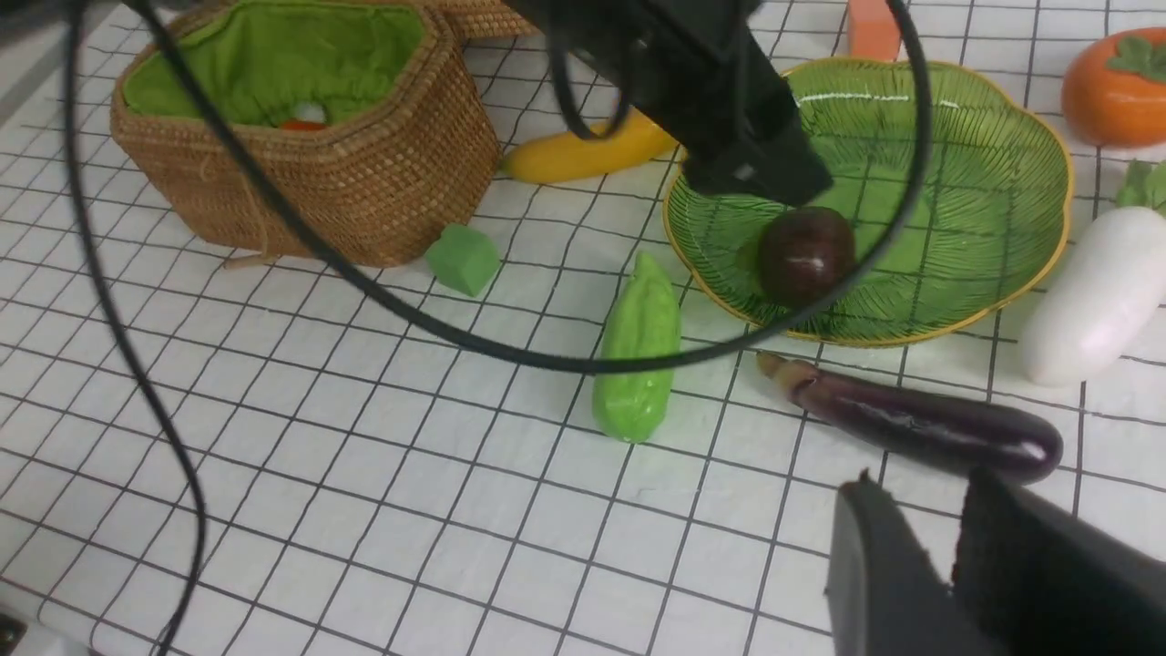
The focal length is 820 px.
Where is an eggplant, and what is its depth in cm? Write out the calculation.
Position in the image: (919, 426)
Opposite edges: (898, 454), (913, 389)
Size in the image = √((913 - 898)² + (454 - 389)²) = 67 px
Actual size ≈ 3.6 cm
Depth = focal length × actual size / size in the image = 820 × 3.6 / 67 = 44.1 cm
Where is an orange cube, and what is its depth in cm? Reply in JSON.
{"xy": [873, 27], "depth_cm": 62.4}
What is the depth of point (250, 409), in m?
0.588
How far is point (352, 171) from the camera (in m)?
0.549
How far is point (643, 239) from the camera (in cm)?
59.9
